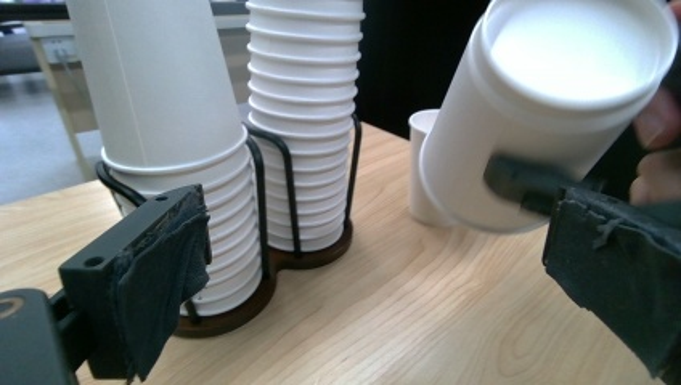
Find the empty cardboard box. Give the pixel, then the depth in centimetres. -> empty cardboard box not found
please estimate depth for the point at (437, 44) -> 121.7 centimetres
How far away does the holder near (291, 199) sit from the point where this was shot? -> 28.5 centimetres
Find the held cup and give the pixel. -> (553, 113)
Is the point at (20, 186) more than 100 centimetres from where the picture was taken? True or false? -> true
